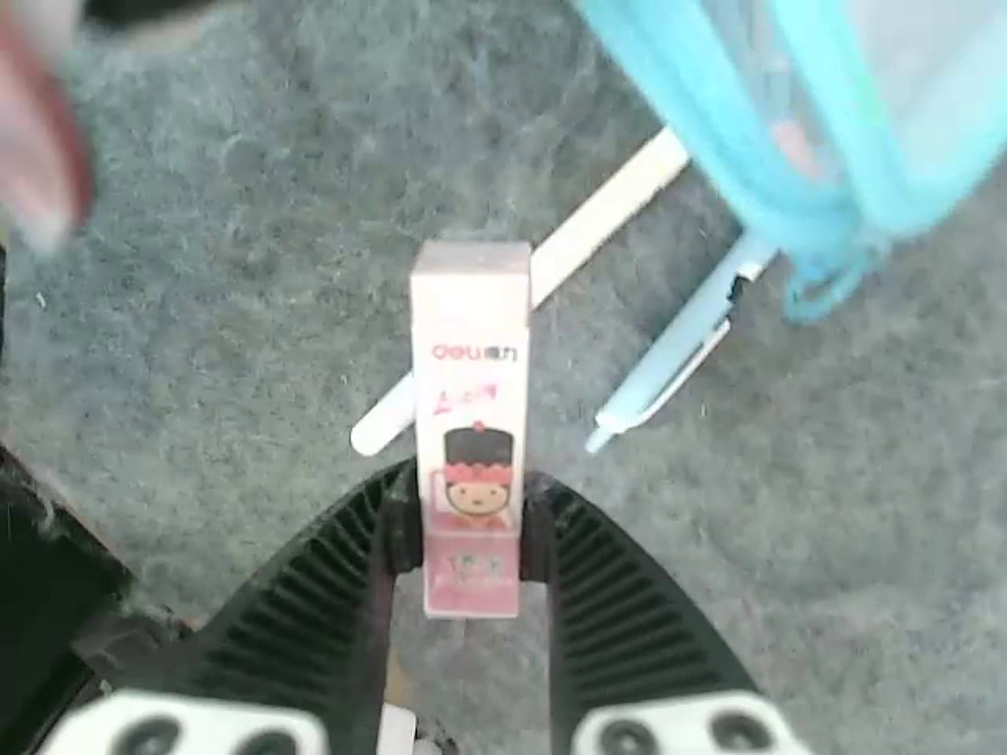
Looking at the small pink-and-white boxed eraser, how wide is it?
~1.7 cm.

Estimate how far the light blue pen seen at [700, 326] lies from the small pink-and-white boxed eraser seen at [469, 287] in the physical scene.
~14.6 cm.

depth of the light blue pen
~22.9 cm.

what is distance of the small pink-and-white boxed eraser to the camera
~10.0 cm.

